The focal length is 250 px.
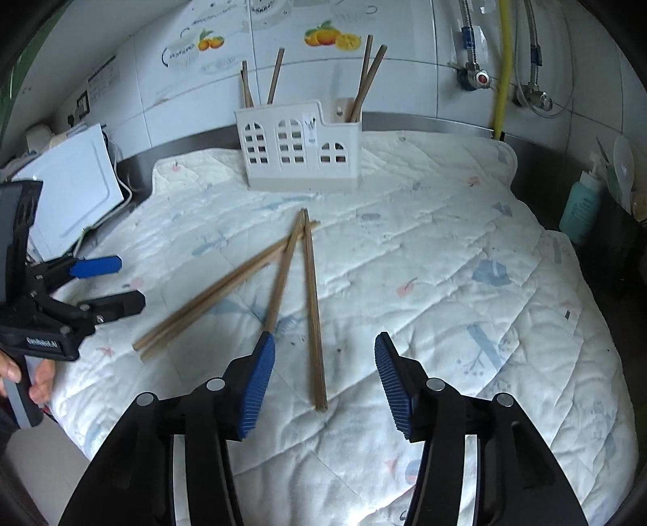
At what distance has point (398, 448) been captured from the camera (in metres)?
0.109

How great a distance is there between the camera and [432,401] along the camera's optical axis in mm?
69

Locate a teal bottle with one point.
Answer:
(582, 211)

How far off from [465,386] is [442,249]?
0.149 m

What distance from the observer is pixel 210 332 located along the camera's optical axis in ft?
0.597

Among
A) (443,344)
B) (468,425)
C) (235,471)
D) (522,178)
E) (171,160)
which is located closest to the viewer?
(468,425)

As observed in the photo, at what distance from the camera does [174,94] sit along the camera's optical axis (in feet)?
1.222

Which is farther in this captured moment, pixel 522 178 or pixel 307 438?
pixel 522 178

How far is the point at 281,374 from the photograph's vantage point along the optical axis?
15.3 cm

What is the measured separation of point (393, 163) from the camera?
394 millimetres

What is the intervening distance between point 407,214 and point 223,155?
0.374m

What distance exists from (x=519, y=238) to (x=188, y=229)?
44.8 cm

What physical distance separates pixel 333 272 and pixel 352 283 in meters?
0.022

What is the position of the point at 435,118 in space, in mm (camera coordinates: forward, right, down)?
(341, 198, -275)

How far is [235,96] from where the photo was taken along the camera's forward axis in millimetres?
379

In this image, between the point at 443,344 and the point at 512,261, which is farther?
the point at 512,261

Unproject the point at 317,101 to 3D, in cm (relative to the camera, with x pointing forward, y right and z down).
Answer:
(27.2, -0.7, -23.1)

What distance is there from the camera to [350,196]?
34.5 cm
